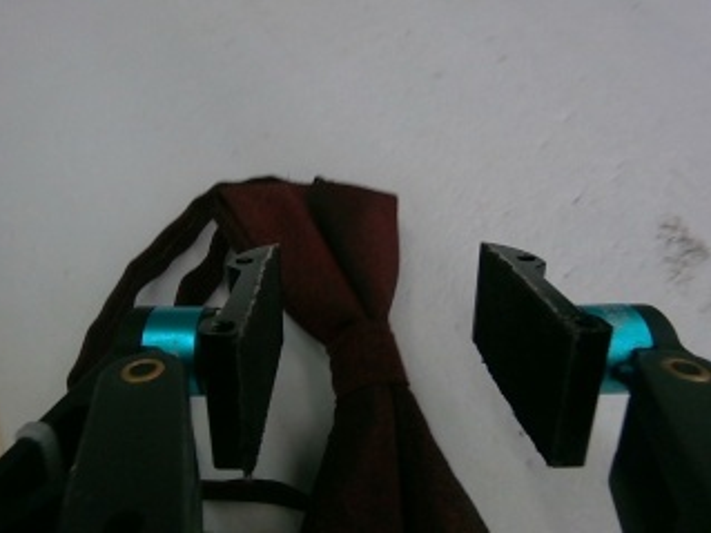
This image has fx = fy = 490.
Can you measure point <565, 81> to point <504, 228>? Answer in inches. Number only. 3.5
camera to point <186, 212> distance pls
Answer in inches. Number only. 6.5
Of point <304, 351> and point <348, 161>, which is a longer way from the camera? point <348, 161>
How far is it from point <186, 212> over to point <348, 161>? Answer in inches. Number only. 2.5
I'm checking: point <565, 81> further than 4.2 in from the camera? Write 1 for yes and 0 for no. 1
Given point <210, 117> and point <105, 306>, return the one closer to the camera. point <105, 306>
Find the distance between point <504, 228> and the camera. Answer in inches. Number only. 6.7
